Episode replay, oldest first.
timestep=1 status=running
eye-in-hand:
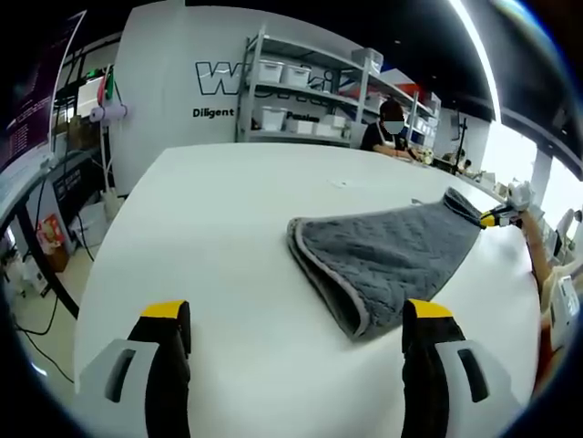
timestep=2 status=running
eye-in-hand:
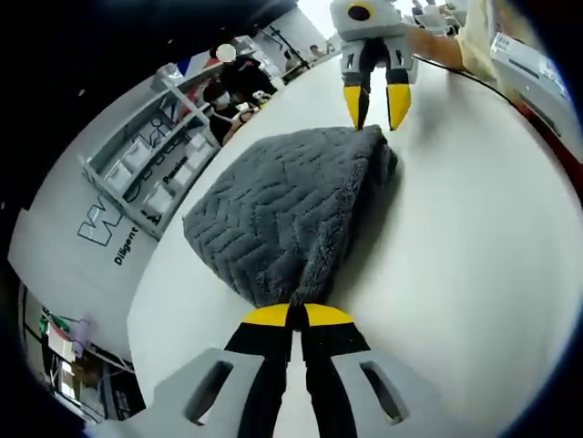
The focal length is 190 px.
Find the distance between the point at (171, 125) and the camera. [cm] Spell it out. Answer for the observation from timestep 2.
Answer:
Two hundred thirty-six centimetres.
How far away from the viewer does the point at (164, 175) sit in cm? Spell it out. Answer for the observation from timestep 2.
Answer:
Two hundred twenty-seven centimetres.
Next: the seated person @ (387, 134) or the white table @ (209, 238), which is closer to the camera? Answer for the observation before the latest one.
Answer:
The white table.
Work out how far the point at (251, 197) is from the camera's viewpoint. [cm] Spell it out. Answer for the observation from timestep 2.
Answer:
Seventeen centimetres.
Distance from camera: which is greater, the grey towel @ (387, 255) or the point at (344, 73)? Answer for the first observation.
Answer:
The point at (344, 73).
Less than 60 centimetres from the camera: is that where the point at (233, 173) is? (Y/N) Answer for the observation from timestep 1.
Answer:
Y.
